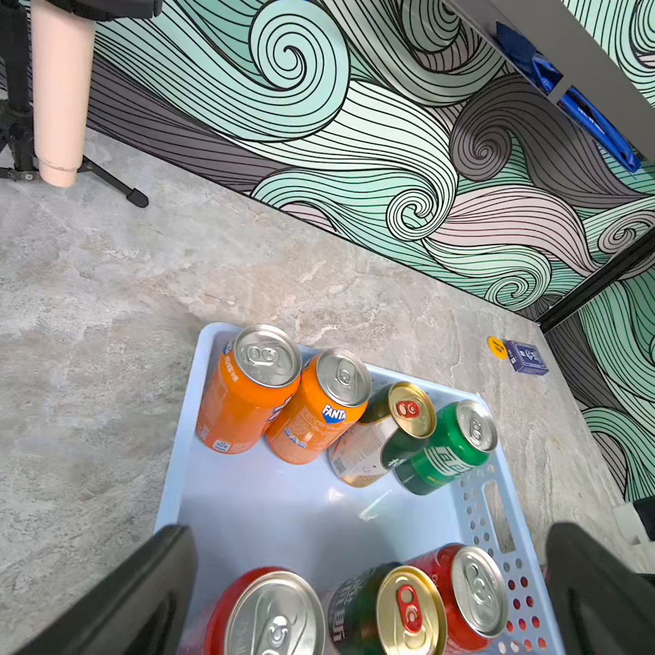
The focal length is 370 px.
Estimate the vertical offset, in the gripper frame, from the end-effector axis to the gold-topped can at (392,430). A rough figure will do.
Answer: 128 mm down
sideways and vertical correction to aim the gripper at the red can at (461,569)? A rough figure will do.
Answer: 69 mm to the right, then 182 mm down
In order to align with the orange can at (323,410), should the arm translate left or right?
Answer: left
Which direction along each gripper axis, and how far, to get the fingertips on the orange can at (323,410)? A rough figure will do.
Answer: 37 mm to the left, then 99 mm down, then 177 mm forward
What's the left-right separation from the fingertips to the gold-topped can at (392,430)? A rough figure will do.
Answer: 20 mm to the right
